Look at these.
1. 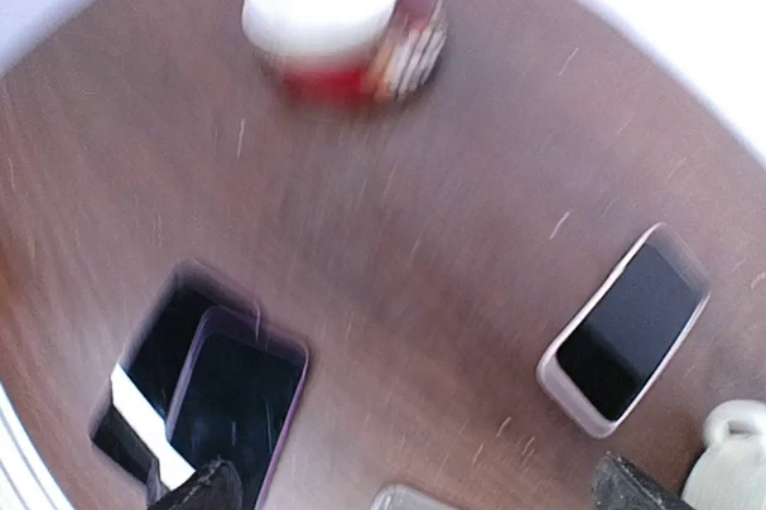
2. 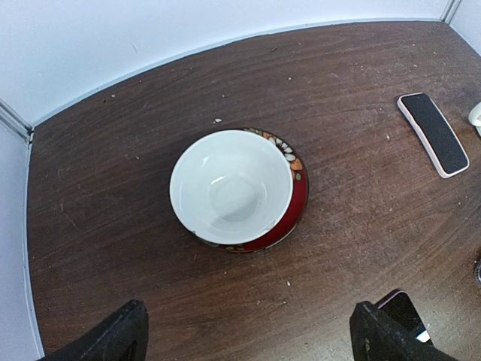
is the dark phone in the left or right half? right
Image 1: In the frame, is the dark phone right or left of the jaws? right
